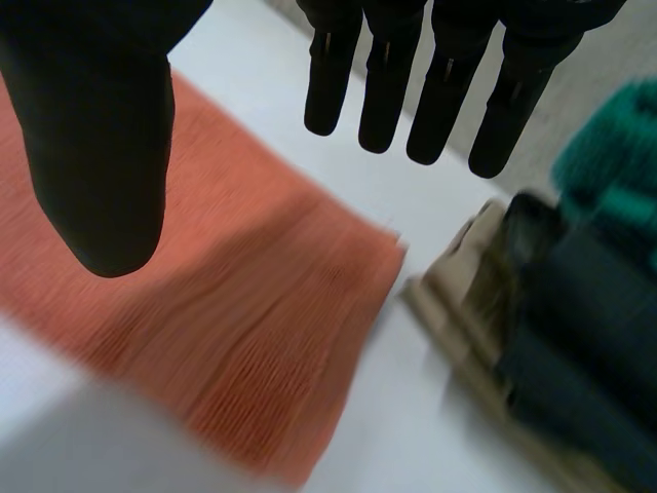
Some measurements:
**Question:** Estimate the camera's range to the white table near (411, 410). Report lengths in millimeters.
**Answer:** 217 millimeters

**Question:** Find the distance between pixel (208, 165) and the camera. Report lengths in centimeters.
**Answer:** 26.8 centimeters

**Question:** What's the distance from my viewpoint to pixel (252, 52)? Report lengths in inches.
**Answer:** 18.4 inches

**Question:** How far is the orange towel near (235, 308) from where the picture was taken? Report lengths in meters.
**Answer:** 0.202 meters

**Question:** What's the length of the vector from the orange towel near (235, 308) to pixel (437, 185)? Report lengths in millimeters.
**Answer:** 365 millimeters

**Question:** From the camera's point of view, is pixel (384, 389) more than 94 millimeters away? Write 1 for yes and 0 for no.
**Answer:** 1

